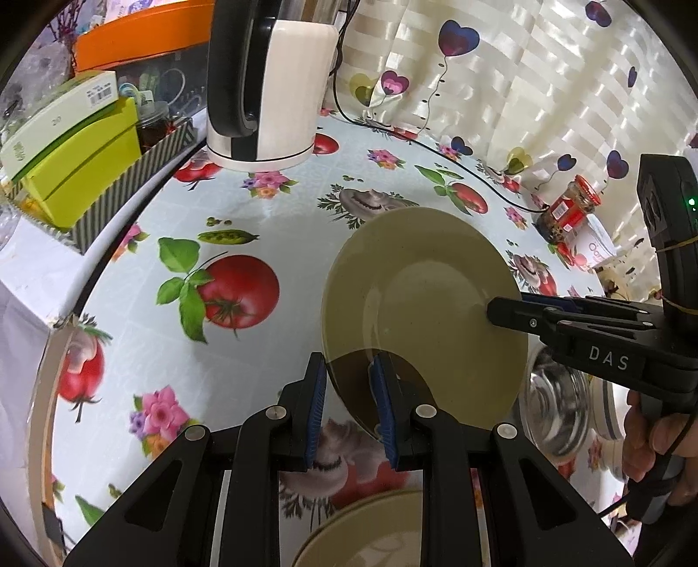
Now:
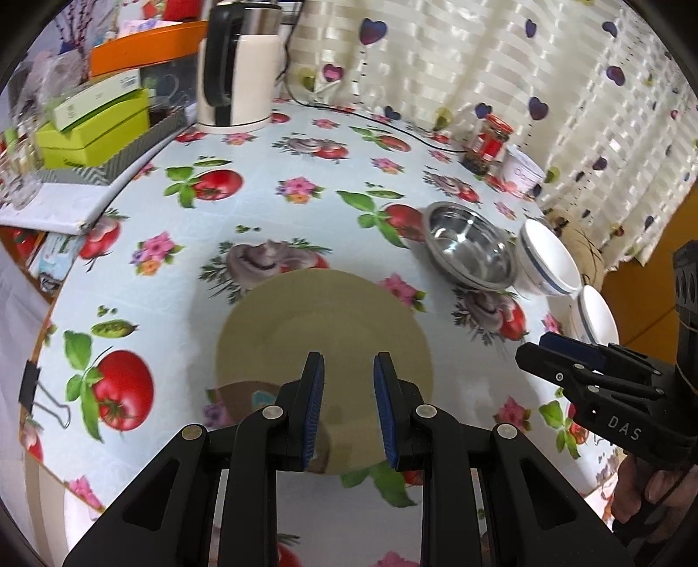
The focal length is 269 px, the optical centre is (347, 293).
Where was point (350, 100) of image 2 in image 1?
[414, 123]
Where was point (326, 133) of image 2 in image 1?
[389, 177]
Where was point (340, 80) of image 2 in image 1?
[404, 94]
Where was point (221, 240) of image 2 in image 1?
hidden
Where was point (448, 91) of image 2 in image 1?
[531, 131]
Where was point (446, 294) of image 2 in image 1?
hidden
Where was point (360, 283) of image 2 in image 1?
hidden
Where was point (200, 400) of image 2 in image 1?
out of view
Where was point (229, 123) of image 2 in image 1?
[254, 158]
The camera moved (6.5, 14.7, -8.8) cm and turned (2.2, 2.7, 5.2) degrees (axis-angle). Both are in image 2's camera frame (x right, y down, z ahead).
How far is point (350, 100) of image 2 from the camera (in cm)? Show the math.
Match in image 1: (414, 123)
Lens distortion: too large to triangulate
Depth ≈ 50.3 cm
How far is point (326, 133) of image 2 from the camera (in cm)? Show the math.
Match in image 1: (389, 177)
Lens distortion: too large to triangulate
Depth ≈ 42.3 cm
